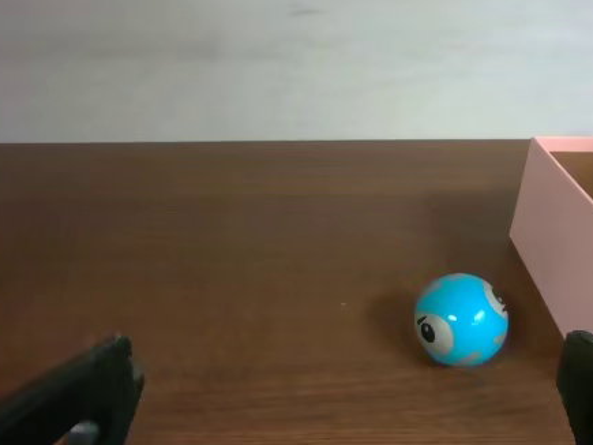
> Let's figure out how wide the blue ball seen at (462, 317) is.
5.6 cm
